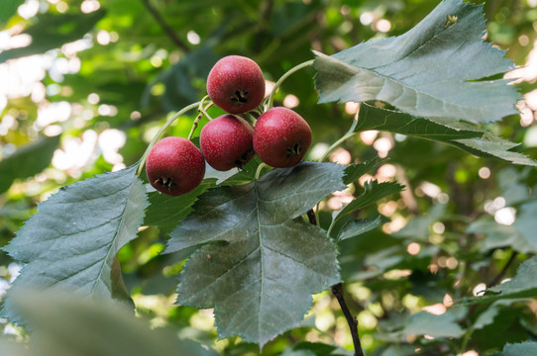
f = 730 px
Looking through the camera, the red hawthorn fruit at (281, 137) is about 218 millimeters away.
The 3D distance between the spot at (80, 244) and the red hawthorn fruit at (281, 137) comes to 68 millimeters.
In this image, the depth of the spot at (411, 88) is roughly 212 millimeters.
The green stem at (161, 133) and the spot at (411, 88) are 84 millimeters apart.
